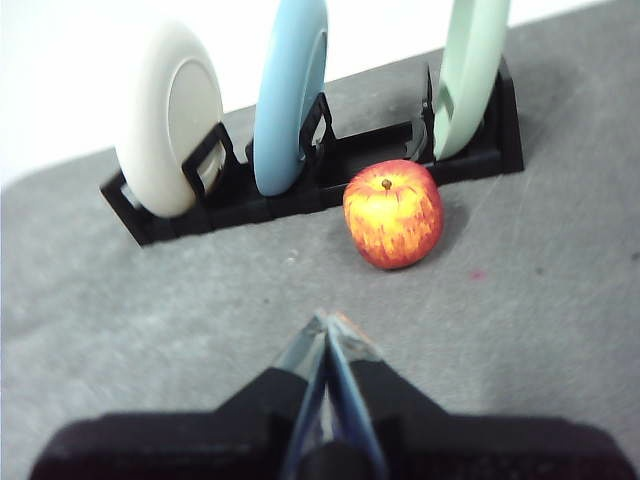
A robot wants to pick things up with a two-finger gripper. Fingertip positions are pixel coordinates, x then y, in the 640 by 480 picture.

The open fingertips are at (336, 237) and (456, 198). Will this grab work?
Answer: Yes

